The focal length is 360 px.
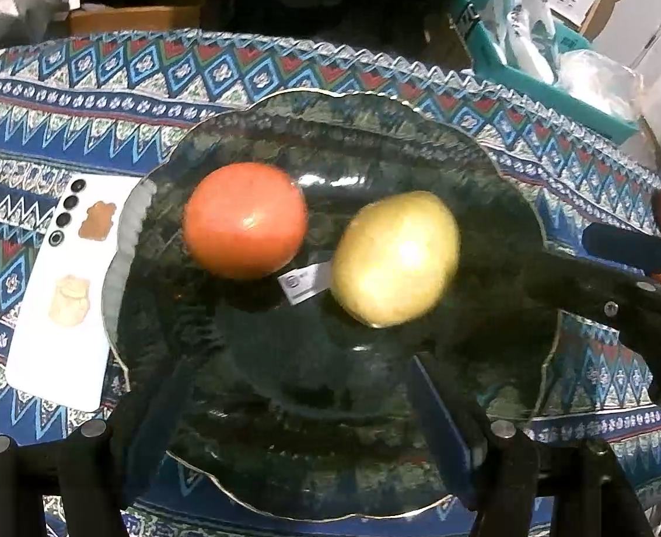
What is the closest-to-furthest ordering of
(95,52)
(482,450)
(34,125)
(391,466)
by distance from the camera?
(482,450), (391,466), (34,125), (95,52)

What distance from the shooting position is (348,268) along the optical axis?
0.172m

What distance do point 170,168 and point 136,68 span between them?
132mm

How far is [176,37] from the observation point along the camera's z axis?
9.87 inches

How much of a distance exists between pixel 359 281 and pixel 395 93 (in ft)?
0.643

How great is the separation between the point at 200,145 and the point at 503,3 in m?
0.502

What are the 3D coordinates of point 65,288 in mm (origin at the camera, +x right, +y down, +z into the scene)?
(-163, 14, 177)

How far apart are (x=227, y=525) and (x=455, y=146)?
0.259 metres

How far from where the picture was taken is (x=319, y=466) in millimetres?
172

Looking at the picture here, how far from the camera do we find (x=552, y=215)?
0.251 meters

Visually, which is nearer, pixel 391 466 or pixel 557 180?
pixel 391 466

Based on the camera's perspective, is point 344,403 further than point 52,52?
No

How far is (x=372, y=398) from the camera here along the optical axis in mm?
195

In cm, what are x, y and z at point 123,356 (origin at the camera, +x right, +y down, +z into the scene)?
(-11.6, 5.1, 17.4)

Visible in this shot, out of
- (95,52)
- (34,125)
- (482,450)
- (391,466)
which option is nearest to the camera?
(482,450)

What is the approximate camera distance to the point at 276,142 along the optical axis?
221mm

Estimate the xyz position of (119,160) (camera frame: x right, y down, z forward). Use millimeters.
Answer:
(-156, -81, 226)

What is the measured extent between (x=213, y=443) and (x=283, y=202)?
0.129 metres

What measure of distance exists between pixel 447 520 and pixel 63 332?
0.826 feet

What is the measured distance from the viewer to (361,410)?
0.629 feet

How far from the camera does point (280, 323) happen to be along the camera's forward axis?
8.02 inches

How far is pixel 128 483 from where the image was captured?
0.056m

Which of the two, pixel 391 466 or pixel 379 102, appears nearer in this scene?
pixel 391 466
